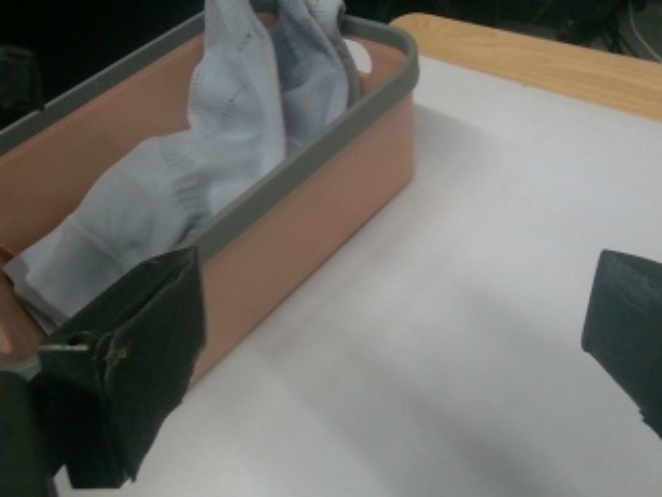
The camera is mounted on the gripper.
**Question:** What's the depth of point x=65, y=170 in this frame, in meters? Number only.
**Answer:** 0.320

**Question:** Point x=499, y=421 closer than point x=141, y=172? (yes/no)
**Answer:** yes

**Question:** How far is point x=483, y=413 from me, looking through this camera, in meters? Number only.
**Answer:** 0.202

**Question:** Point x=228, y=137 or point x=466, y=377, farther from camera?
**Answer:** point x=228, y=137

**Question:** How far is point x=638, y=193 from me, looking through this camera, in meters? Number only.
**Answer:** 0.255

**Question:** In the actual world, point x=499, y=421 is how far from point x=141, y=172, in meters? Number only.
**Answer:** 0.233

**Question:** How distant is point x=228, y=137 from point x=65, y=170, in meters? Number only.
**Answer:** 0.119

